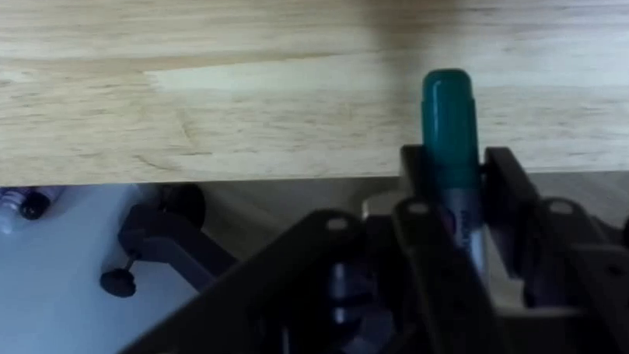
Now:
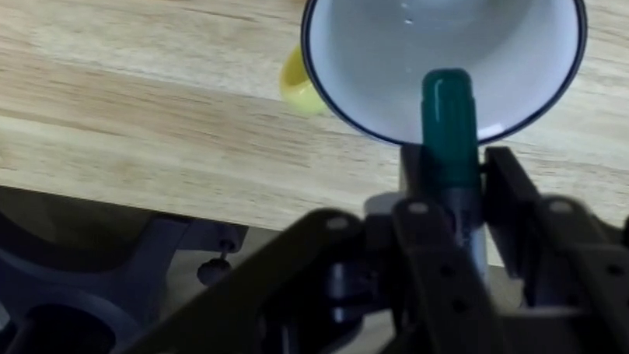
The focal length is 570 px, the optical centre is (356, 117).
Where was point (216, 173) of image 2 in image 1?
[490, 86]
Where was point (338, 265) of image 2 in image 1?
on the gripper
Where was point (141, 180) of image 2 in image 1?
[375, 129]
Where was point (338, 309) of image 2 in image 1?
on the gripper
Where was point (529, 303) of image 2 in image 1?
on the gripper
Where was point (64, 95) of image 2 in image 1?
[242, 8]
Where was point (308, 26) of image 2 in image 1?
out of view
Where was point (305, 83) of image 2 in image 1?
out of view
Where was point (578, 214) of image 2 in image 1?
on the gripper
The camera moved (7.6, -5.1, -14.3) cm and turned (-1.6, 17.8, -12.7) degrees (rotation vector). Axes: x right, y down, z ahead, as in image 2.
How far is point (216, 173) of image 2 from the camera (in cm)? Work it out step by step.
Match in image 1: (490, 86)
Lens distortion: small
With the camera's turn undone = (490, 86) rotated by (1.6, -17.8, 12.7) degrees = (317, 81)
Parallax in x = 317 − 216 = 101 px
Pixels from centre = 317 − 356 = -39 px
Depth = (focal length × move right − pixels from centre × move ahead) / parallax = (570 × 7.6 − (-39) × (-14.3)) / 101 = (4332 − 557.7) / 101 = 3774.3 / 101 = 37.4 cm
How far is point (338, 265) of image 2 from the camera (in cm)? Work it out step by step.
Match in image 1: it moves with the camera, so can't triangulate
Depth by eye ≈ 11.4 cm
